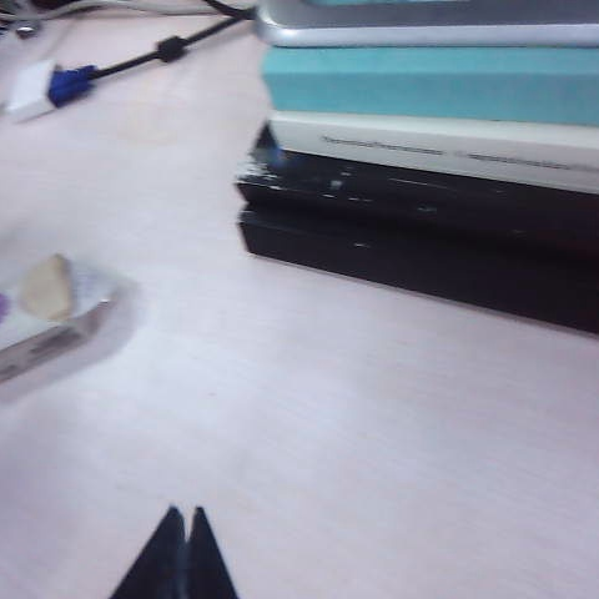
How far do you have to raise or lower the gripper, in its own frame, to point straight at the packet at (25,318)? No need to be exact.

Down by 10 cm.

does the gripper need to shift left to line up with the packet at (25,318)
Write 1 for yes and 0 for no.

1

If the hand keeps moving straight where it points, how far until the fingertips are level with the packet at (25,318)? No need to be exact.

Approx. 21 cm.

